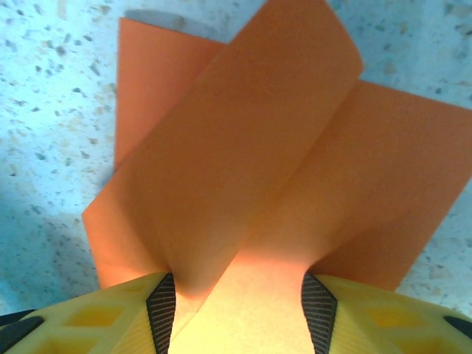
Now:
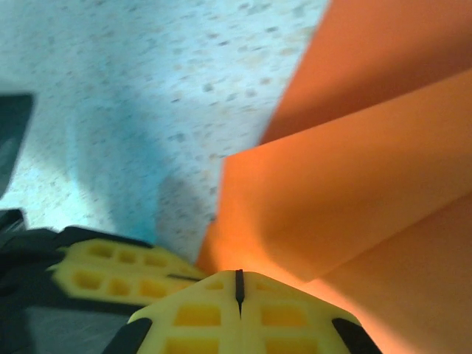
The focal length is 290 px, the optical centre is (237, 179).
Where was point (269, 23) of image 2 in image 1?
[73, 83]
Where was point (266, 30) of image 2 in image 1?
[73, 91]
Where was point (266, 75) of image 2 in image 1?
[93, 135]
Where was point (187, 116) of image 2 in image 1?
[35, 187]
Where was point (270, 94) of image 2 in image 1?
[104, 152]
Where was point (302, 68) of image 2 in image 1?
[122, 123]
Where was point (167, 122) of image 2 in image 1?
[16, 197]
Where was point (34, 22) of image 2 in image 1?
out of view
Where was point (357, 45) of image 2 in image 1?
[160, 96]
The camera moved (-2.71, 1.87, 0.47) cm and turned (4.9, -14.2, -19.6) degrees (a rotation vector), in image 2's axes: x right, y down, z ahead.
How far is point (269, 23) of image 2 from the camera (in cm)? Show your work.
Same point in image 1: (73, 83)
Lens distortion: small
With the camera's turn undone = (73, 83) rotated by (-4.9, 14.2, 19.6) degrees = (191, 84)
Shift in x = 191 - 269 = -78 px
Pixels from centre = 191 - 237 = -46 px
Depth = (focal length × move right - pixels from centre × move ahead) / shift = (290 × (-2.71) - (-46) × 0.47) / (-78) = (-785.9 - (-21.62)) / (-78) = -764.28 / (-78) = 9.8 cm
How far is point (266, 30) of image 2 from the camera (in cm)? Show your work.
Same point in image 1: (73, 91)
Lens distortion: small
With the camera's turn undone = (73, 91) rotated by (-4.9, 14.2, 19.6) degrees = (189, 91)
Shift in x = 189 - 266 = -77 px
Pixels from centre = 189 - 237 = -48 px
Depth = (focal length × move right - pixels from centre × move ahead) / shift = (290 × (-2.71) - (-48) × 0.47) / (-77) = (-785.9 - (-22.56)) / (-77) = -763.34 / (-77) = 9.9 cm
